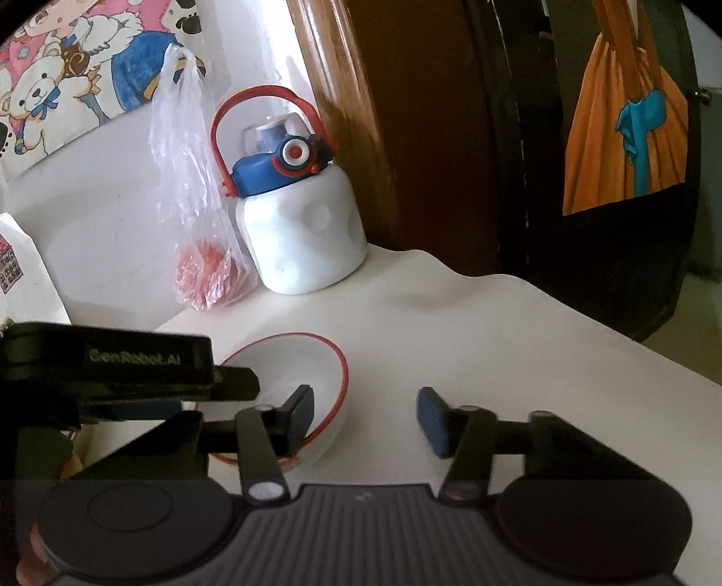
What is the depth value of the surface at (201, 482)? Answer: Roughly 54 mm.
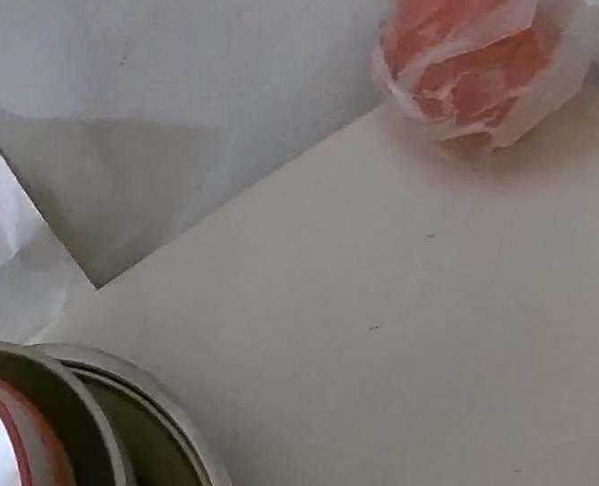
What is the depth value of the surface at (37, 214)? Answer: Roughly 223 mm.
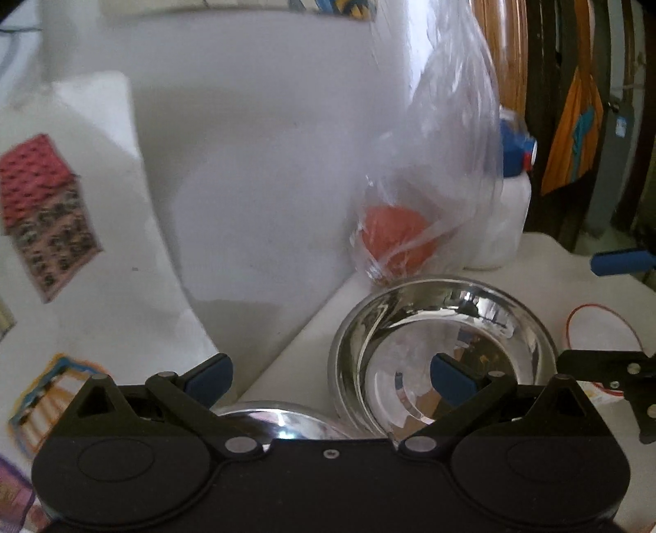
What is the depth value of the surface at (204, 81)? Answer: Roughly 124 mm.
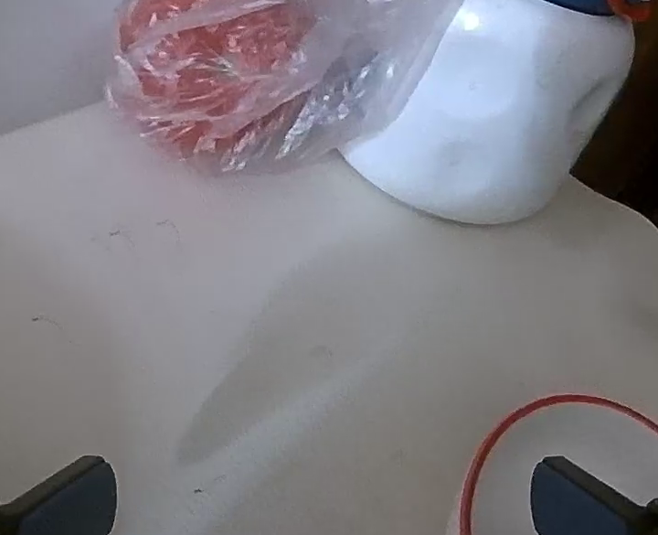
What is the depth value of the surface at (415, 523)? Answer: Roughly 181 mm.
